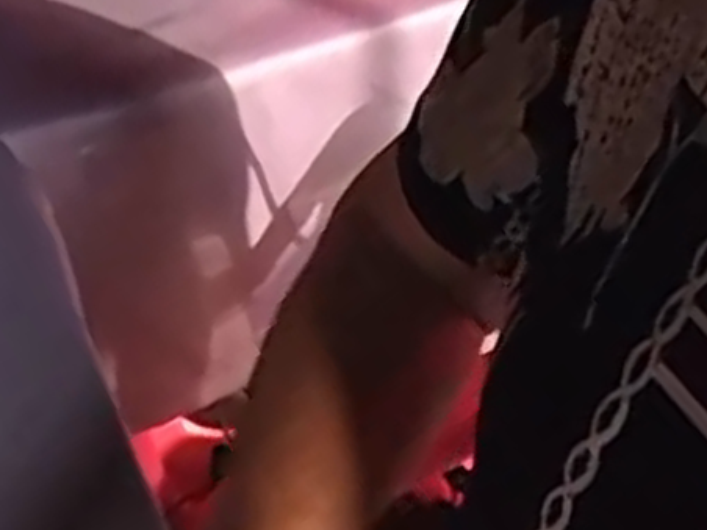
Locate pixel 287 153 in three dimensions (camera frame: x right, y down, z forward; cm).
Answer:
(-4.1, -6.8, 73.0)

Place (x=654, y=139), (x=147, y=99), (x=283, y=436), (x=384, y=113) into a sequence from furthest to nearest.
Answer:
(x=384, y=113) > (x=147, y=99) > (x=283, y=436) > (x=654, y=139)

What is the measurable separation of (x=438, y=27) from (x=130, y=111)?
19.8 centimetres

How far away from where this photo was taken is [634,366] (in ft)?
0.82

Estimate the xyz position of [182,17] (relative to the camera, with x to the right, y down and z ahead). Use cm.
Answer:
(-10.3, -14.8, 70.7)

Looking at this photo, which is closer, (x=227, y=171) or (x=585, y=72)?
(x=585, y=72)

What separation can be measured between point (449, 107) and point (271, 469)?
0.12 m

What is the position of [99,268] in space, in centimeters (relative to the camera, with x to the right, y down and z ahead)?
(-15.0, 0.2, 70.3)

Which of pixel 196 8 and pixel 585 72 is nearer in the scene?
pixel 585 72

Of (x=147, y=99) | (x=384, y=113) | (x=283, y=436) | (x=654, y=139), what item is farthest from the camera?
(x=384, y=113)

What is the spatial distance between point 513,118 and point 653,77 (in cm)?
7.4

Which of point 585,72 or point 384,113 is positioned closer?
point 585,72

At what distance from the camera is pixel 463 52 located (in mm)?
363

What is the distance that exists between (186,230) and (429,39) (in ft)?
0.62

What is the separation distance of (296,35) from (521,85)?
389mm

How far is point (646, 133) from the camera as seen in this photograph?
0.875 ft

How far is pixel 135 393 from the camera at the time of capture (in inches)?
30.62

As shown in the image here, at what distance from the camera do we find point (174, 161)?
69.9 centimetres

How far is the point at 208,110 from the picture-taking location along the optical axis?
0.69 metres

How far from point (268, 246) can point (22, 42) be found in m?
0.20

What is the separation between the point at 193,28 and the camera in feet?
2.28

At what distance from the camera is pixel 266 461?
35.9cm

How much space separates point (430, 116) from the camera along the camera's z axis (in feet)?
1.25
